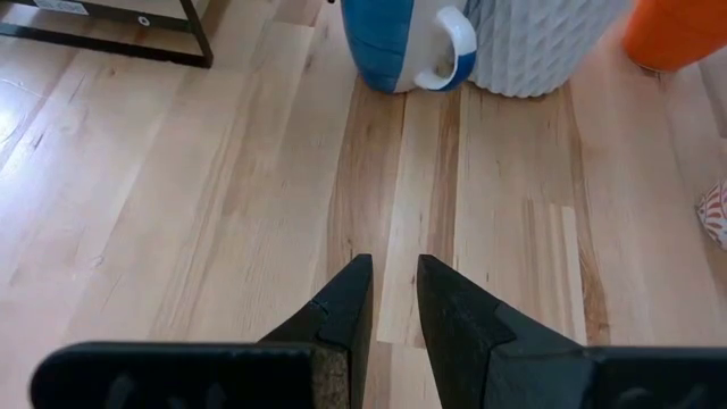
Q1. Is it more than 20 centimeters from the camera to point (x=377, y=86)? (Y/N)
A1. Y.

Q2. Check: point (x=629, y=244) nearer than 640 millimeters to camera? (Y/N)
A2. Y.

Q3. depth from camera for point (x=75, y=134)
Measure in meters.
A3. 0.261

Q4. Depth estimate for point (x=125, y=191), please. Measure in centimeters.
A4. 24.7

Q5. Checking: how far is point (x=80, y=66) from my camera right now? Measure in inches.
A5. 11.3

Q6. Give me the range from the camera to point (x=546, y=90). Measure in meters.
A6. 0.295

